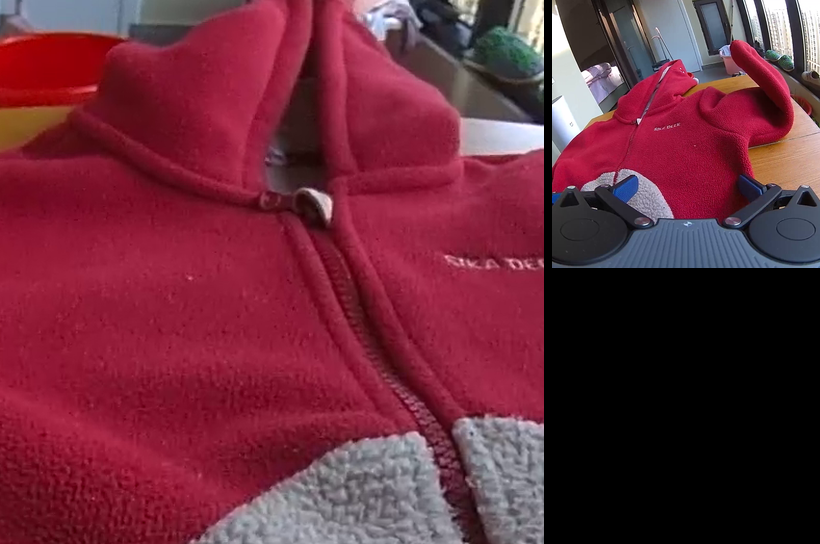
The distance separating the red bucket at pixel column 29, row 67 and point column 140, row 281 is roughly 1.09 m.
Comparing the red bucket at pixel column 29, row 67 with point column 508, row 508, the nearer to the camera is point column 508, row 508.
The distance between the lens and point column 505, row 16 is 1.83 m.
